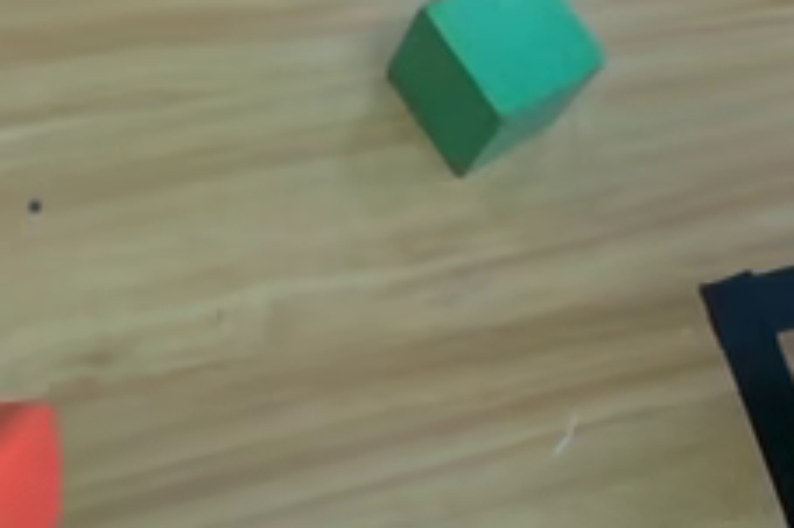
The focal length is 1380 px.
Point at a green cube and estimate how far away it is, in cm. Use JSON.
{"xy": [498, 54], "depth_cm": 38.2}
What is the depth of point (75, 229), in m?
0.38
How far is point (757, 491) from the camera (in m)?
0.41
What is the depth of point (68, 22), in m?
0.40
